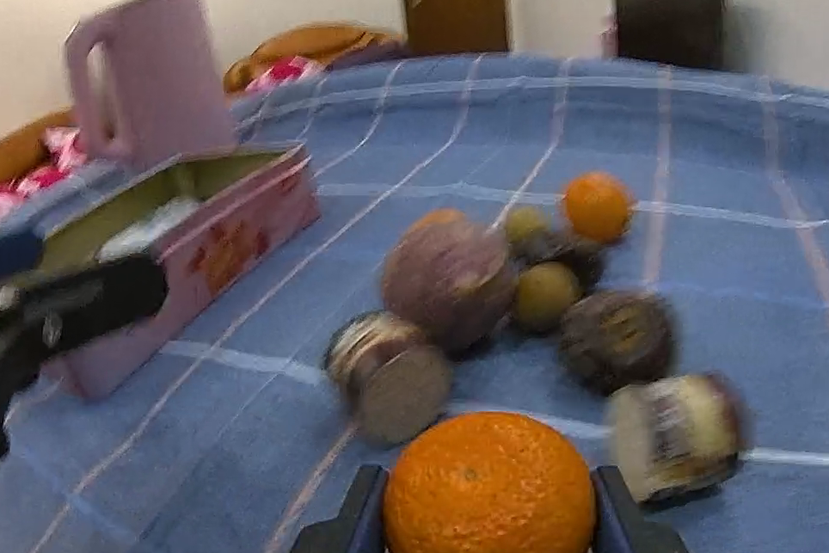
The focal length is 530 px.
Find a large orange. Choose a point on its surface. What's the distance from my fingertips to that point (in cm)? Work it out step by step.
Where the fingertips would meet: at (489, 487), depth: about 12.9 cm
Large orange: at (490, 497), depth: about 9.7 cm
Ahead = object depth - fingertip depth = 9.7 - 12.9 = -3.2 cm
Right of the fingertips: about 0.0 cm
Down from the fingertips: about -0.7 cm
Distance = sqrt(ahead^2 + right^2 + down^2) = sqrt((-3.2)^2 + 0.0^2 + (-0.7)^2) = 3.3 cm
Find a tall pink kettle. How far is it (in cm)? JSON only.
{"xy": [166, 97], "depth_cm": 43.4}
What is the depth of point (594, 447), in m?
0.16
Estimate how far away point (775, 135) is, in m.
0.35
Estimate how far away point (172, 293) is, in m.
0.23
